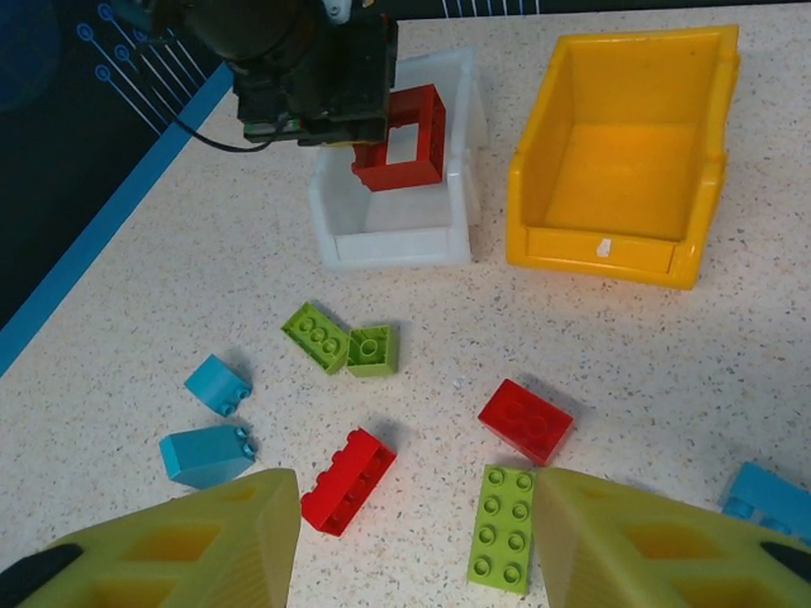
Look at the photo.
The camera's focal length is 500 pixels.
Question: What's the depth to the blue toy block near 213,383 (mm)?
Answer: 379 mm

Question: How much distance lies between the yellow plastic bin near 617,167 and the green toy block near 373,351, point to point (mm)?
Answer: 242 mm

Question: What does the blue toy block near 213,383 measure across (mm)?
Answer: 40 mm

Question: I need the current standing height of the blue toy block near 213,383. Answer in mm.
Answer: 31 mm

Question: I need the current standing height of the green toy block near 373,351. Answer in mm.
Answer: 24 mm

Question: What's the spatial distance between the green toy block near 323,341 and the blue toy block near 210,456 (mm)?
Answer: 115 mm

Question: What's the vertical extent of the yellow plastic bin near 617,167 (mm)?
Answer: 80 mm

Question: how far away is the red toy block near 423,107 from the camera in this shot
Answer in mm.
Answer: 341 mm

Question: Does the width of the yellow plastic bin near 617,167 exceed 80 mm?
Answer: yes

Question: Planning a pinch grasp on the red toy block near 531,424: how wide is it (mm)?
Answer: 32 mm

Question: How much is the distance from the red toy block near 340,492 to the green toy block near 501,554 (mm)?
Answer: 100 mm

